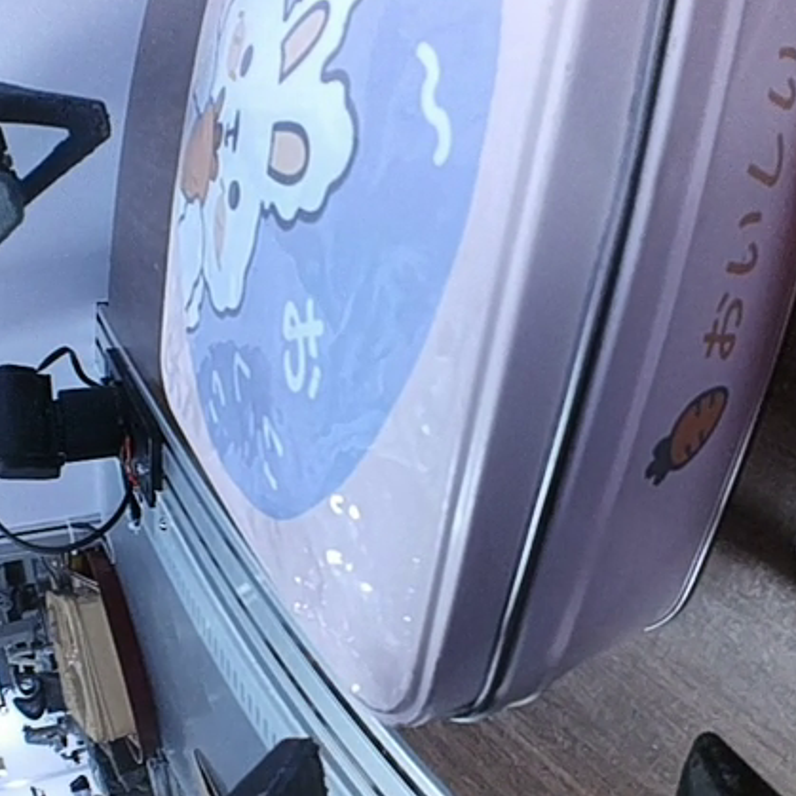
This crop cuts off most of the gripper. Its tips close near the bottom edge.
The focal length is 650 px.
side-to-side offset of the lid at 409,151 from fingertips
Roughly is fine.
12 mm left
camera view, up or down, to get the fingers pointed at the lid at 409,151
Up
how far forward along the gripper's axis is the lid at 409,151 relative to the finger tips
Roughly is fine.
22 mm
